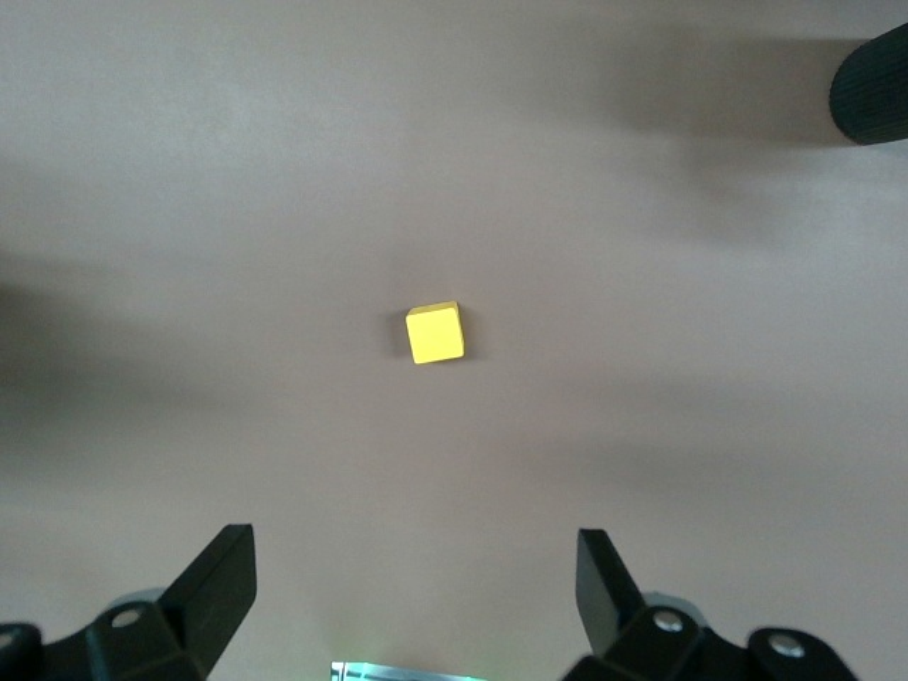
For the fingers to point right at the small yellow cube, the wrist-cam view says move up.
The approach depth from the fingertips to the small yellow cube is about 37 centimetres.
